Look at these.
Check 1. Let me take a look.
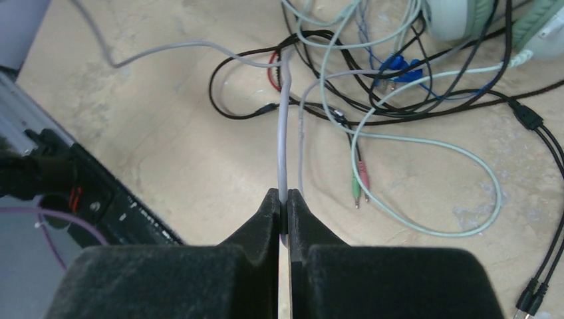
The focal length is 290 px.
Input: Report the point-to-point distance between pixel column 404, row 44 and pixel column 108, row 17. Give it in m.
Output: They're about 0.472 metres apart.
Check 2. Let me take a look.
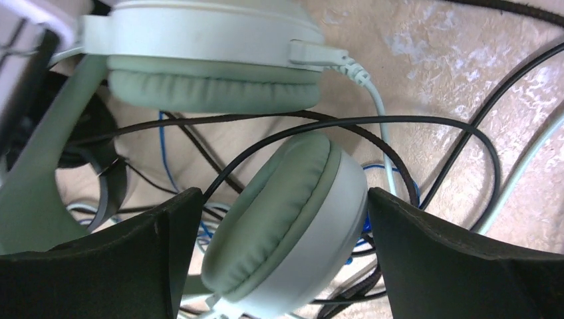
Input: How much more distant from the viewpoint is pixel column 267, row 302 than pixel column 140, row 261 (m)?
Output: Roughly 0.030 metres farther from the camera.
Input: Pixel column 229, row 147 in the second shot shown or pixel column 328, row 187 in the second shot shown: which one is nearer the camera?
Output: Pixel column 328, row 187 in the second shot shown sits closer.
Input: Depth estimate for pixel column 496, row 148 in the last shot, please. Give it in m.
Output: 0.167 metres, roughly.
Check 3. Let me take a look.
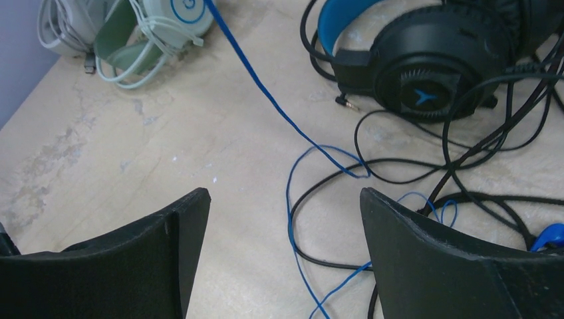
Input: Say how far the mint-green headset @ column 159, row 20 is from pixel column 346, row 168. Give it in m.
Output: Roughly 0.297 metres.
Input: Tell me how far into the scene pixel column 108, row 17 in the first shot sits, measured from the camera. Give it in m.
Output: Approximately 0.478 metres.
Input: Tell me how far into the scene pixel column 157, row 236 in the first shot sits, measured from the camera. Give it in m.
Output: Estimated at 0.432 metres.
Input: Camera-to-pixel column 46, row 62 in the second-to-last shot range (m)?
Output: Looks like 0.111 metres.
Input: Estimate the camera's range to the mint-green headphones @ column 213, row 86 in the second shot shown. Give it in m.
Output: Maybe 0.103 metres.
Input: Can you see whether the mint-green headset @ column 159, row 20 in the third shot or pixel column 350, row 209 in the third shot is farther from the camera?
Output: My answer is the mint-green headset @ column 159, row 20 in the third shot.
